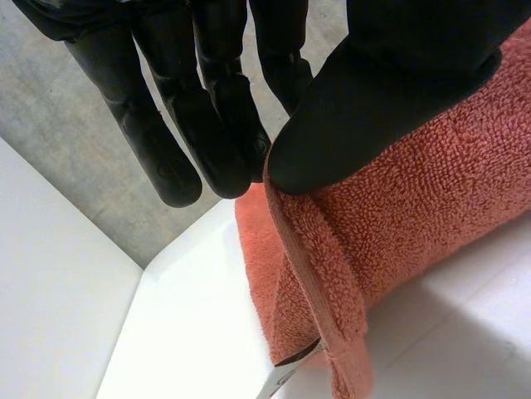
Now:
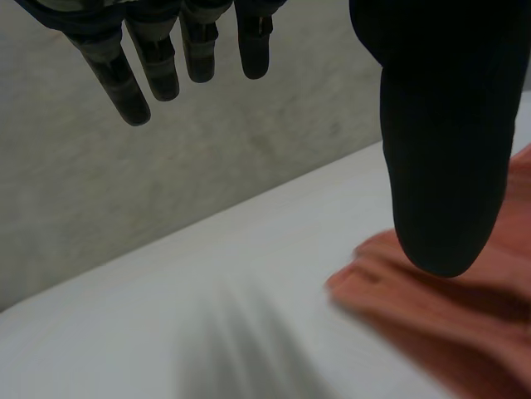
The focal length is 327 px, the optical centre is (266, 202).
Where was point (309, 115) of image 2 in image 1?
out of view
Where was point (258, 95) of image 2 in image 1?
out of view
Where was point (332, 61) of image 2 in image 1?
out of view
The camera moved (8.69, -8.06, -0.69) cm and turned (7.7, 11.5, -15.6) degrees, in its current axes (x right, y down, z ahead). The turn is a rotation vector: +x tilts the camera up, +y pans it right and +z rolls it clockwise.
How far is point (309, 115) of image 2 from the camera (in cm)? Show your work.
In image 1: out of view, so can't triangulate
Depth by eye ≈ 73.1 cm
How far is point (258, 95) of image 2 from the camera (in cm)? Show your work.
In image 1: out of view, so can't triangulate
Depth by eye ≈ 68.6 cm
